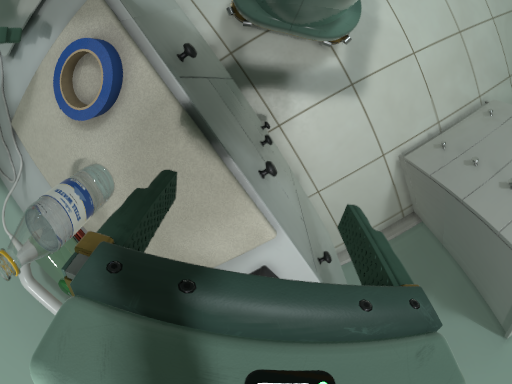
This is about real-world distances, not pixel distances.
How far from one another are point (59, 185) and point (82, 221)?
5.5cm

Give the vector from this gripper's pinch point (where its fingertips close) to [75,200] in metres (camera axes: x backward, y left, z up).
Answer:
(-0.080, 0.221, -0.004)

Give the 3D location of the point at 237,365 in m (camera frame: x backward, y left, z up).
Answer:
(-0.039, 0.004, -0.035)

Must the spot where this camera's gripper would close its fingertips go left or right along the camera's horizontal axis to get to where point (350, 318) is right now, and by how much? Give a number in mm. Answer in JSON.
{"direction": "right", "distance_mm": 21}

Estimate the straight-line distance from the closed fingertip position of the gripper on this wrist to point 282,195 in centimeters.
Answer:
42.4

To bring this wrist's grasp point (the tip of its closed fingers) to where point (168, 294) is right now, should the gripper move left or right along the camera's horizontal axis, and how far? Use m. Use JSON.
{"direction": "left", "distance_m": 0.025}

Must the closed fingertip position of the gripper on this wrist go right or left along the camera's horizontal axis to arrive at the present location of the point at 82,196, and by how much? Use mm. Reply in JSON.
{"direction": "left", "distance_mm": 220}

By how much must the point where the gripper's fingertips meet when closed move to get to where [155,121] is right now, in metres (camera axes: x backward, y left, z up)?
(-0.128, 0.132, 0.096)

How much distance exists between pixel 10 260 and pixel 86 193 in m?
0.134

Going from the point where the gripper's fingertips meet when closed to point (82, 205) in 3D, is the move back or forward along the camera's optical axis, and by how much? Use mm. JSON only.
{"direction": "forward", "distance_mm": 90}

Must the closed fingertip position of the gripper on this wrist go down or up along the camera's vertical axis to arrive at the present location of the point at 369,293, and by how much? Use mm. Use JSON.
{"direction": "down", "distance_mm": 26}

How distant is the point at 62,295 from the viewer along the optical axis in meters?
0.392

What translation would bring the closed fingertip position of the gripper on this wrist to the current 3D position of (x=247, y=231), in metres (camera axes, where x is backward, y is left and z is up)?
(-0.198, 0.017, -0.052)

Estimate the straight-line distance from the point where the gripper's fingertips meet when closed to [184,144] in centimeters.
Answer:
18.3

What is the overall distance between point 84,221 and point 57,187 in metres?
0.056

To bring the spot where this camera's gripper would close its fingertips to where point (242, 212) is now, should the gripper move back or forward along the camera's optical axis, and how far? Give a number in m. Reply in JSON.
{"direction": "forward", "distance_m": 0.183}

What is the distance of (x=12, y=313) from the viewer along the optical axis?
0.841ft

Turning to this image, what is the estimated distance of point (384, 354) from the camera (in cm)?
4.4

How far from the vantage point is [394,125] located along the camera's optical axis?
3.427ft

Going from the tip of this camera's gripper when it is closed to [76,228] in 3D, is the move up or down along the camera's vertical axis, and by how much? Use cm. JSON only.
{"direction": "down", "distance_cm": 3.8}
